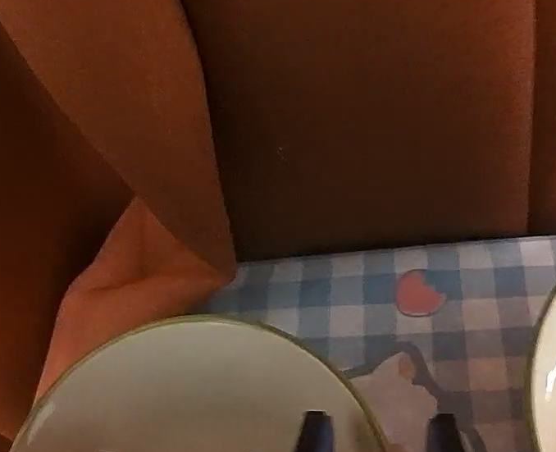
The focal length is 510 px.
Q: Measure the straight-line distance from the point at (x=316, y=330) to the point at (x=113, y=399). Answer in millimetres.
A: About 100 mm.
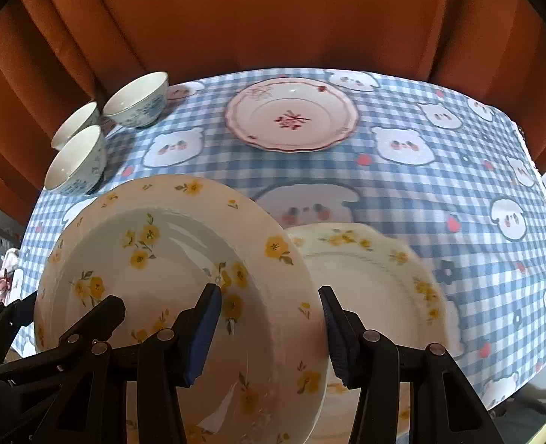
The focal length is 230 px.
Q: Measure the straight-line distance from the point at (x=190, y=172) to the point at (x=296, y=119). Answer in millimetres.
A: About 163 mm.
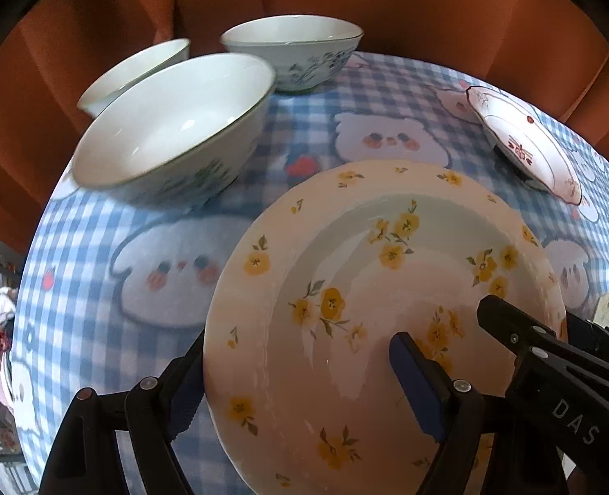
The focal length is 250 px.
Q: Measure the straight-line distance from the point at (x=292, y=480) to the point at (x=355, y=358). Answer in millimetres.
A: About 64 mm.
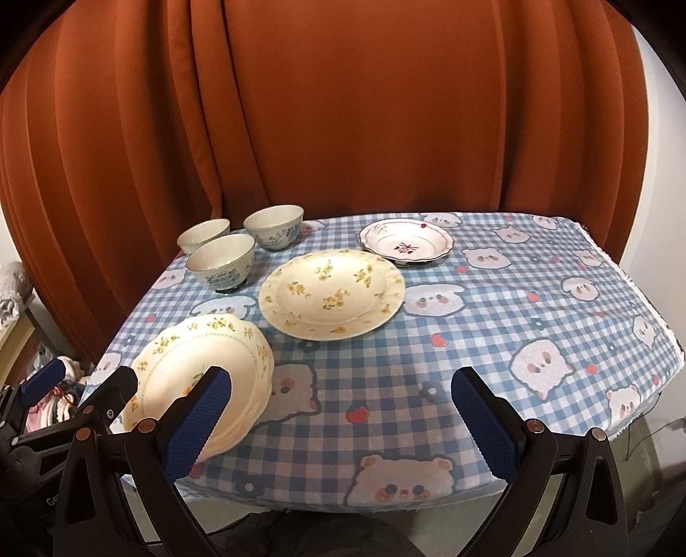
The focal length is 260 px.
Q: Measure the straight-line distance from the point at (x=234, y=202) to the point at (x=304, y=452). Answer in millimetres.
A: About 572 mm.
